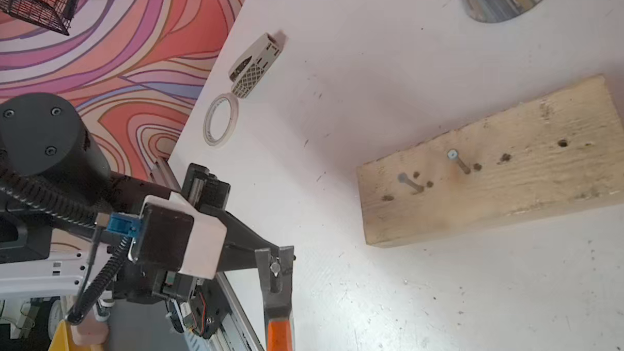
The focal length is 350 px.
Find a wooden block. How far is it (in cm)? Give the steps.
Pixel: (547, 155)
Edge pixels: (486, 118), (507, 223)
Span in pixels = √((507 - 486)² + (223 - 118)²) = 107 px
Actual span ≈ 8.3 cm
Depth = focal length · actual span / span in pixels = 350 · 8.3 / 107 = 27.1 cm
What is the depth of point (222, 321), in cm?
53.5
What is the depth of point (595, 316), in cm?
25.3
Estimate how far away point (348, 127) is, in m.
0.440
